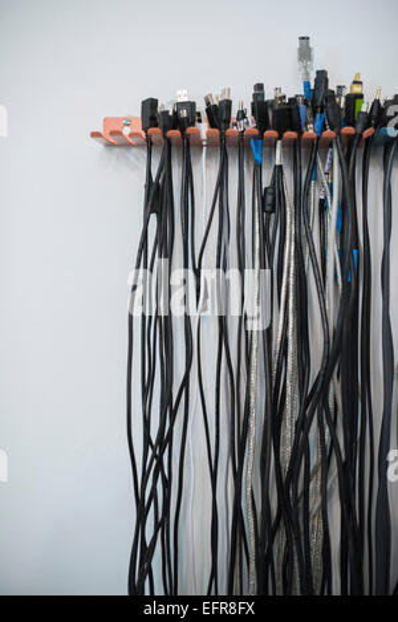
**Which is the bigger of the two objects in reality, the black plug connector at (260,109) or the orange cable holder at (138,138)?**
orange cable holder

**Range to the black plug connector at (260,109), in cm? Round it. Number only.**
43

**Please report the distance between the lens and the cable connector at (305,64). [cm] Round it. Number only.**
47

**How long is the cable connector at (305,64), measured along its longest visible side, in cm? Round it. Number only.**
7

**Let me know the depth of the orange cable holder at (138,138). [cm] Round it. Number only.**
47

